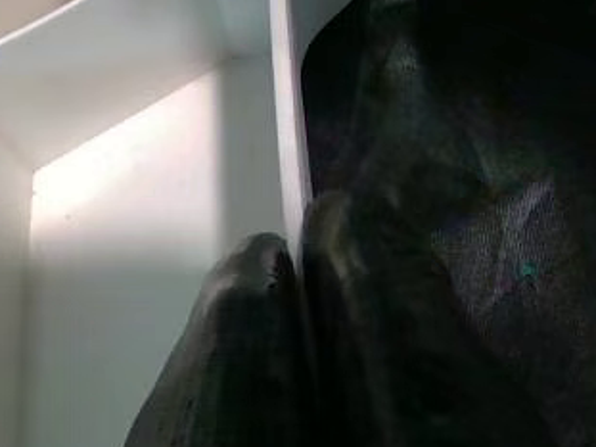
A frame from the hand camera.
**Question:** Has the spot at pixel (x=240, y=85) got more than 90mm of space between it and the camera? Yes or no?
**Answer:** Yes

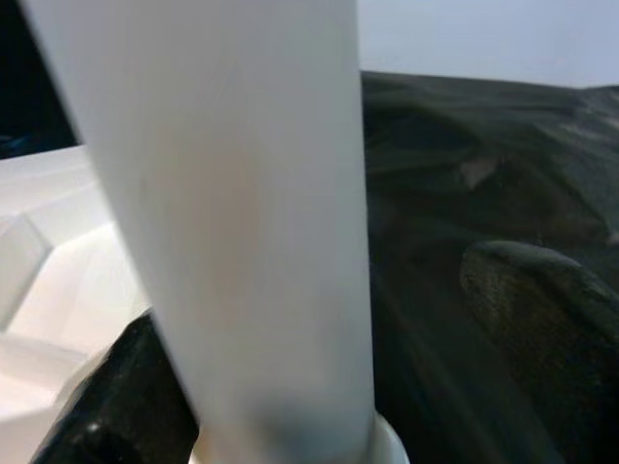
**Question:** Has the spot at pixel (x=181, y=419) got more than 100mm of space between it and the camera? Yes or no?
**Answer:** No

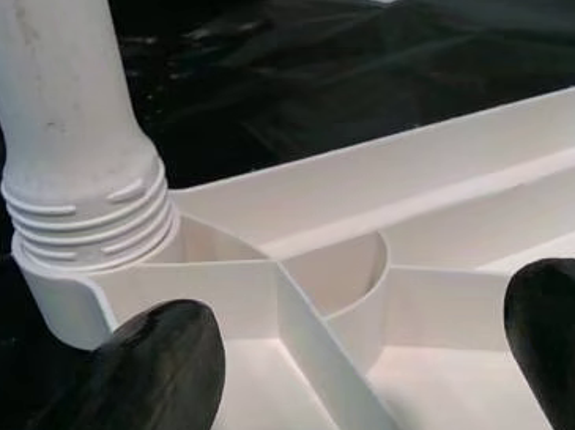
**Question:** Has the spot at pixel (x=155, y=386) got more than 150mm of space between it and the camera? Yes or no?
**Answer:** No

